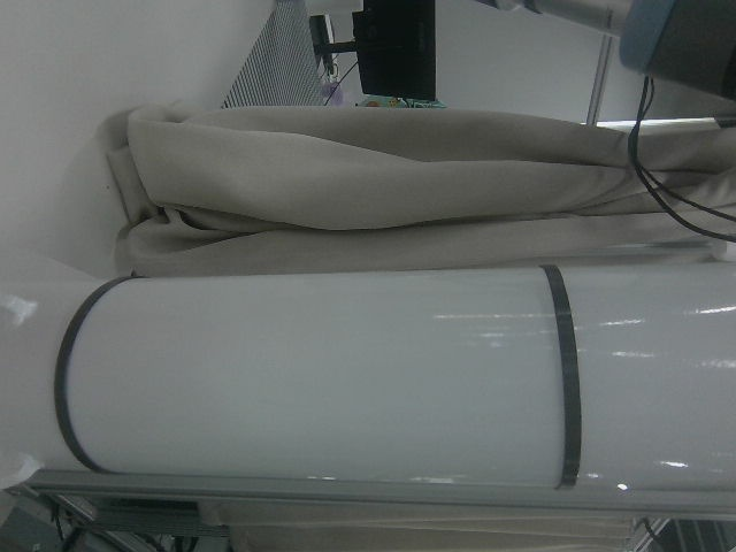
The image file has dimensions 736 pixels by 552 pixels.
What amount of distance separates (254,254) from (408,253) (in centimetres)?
19.2

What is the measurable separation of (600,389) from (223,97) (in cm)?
92.5

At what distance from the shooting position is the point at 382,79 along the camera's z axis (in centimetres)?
219.3

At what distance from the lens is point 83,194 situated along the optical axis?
0.595m

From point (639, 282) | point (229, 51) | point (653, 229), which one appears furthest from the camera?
point (229, 51)

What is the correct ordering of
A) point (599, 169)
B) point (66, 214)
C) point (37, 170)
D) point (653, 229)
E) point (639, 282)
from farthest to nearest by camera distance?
point (599, 169), point (653, 229), point (66, 214), point (37, 170), point (639, 282)

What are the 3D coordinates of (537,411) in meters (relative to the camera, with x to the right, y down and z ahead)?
(0.078, 0.064, 0.248)

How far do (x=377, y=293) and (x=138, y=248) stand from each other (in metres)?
0.465

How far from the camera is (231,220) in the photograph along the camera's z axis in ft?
2.206

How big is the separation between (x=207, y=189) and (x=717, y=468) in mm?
544

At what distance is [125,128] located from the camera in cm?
68.0

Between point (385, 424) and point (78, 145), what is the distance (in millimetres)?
514

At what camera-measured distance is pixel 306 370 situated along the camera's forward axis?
26.7cm

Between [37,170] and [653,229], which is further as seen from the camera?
[653,229]

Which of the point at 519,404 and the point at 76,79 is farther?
the point at 76,79

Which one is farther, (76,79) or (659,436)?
(76,79)

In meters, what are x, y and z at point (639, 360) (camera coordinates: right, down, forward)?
(0.124, 0.040, 0.244)

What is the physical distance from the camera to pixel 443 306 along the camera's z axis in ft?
0.896

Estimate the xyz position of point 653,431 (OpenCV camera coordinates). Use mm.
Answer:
(129, 72, 242)

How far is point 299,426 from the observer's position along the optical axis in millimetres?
268

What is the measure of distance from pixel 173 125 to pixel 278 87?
0.783m

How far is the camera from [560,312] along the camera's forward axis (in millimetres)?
259

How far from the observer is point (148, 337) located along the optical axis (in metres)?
0.286
